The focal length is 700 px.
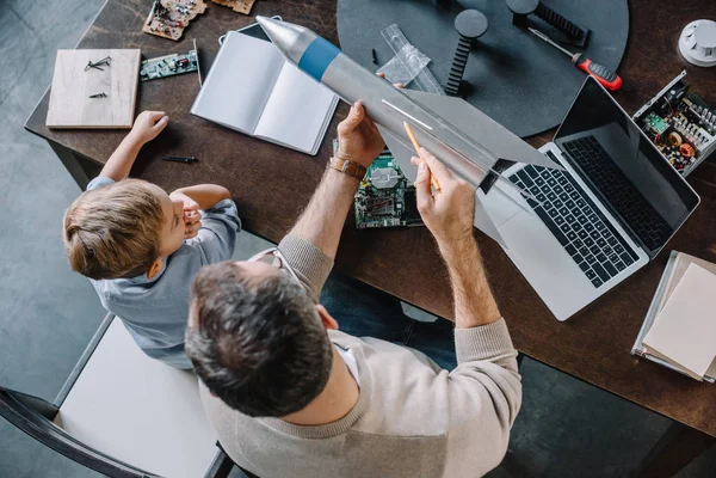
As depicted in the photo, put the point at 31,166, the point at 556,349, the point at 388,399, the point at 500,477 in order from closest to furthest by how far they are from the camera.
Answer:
the point at 388,399
the point at 556,349
the point at 500,477
the point at 31,166

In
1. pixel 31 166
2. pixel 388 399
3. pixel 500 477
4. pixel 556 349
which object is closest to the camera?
pixel 388 399

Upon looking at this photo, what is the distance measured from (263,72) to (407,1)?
1.41 feet

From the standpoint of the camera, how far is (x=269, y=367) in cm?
108

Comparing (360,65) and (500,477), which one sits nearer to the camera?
(360,65)

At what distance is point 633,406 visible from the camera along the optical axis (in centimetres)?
237

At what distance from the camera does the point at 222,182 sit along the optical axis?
67.1 inches

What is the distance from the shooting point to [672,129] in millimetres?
1614

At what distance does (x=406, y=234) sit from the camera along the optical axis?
5.39 feet

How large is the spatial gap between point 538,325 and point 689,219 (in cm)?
44

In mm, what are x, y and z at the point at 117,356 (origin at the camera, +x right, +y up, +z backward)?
(-605, -296, -1753)

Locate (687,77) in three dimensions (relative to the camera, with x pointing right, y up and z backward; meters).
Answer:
(0.81, 0.40, -1.72)

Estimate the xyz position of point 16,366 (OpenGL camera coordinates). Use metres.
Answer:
(-1.24, -0.46, -2.53)

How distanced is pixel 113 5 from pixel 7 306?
1.34 metres

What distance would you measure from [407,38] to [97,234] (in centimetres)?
91

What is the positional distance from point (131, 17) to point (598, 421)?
1929 millimetres

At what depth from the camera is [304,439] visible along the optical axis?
122 cm

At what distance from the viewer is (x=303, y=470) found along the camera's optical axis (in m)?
1.26

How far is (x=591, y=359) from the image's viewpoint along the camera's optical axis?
5.06 feet

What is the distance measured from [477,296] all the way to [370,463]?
413mm

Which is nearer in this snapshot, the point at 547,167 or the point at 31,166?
the point at 547,167

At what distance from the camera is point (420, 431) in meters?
1.25

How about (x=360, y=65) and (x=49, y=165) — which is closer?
(x=360, y=65)
